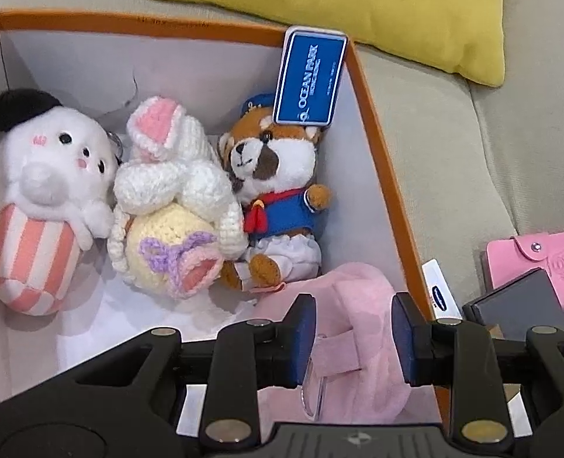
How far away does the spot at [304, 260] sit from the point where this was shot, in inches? 10.4 in
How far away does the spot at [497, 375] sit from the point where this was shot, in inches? 2.9 in
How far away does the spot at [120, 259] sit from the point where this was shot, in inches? 9.5 in
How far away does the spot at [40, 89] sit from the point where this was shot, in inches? 8.8 in
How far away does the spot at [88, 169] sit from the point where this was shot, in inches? 8.5 in
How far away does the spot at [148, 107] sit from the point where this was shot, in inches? 9.4 in
